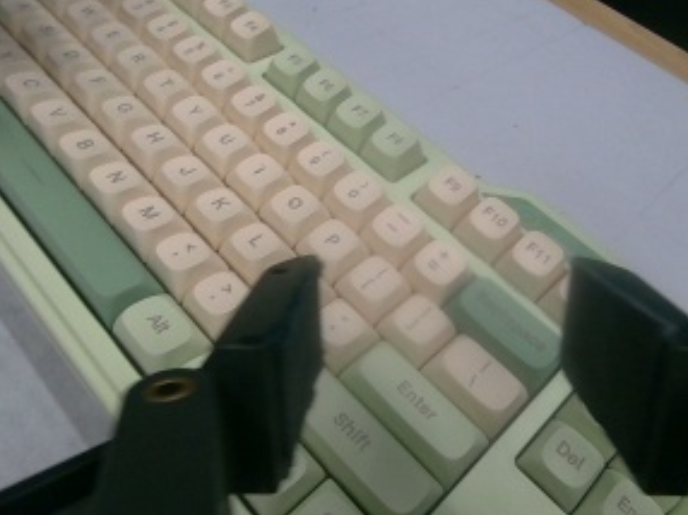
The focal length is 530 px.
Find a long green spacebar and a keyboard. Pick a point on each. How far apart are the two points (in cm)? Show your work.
Long green spacebar: at (102, 268), depth ≈ 14.7 cm
Keyboard: at (159, 155), depth ≈ 17.4 cm
Gap across the image ≈ 3.9 cm
Depth gap = 17.4 - 14.7 = 2.7 cm
Straight-line distance = sqrt(gap across the image^2 + depth gap^2) = sqrt(3.9^2 + 2.7^2) = 4.7 cm
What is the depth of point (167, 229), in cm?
15.8
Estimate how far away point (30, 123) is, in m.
0.18
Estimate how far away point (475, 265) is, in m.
0.17
